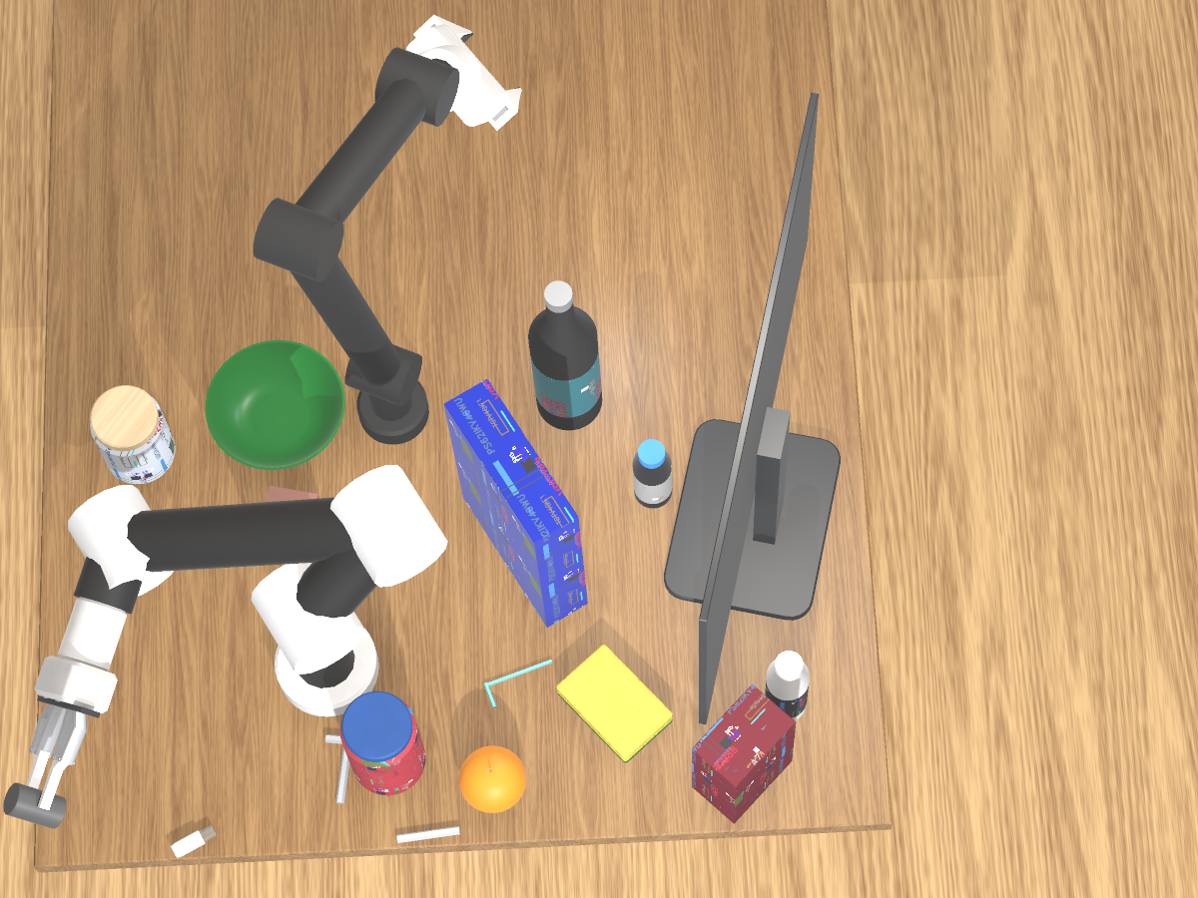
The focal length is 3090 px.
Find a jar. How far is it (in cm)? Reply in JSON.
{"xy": [382, 742], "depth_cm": 327.0}
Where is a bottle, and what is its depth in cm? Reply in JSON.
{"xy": [788, 683], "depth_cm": 330.4}
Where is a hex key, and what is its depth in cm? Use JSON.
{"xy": [510, 676], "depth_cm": 343.9}
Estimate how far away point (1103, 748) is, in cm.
431.6
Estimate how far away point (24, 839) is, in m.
4.32
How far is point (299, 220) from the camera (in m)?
2.92
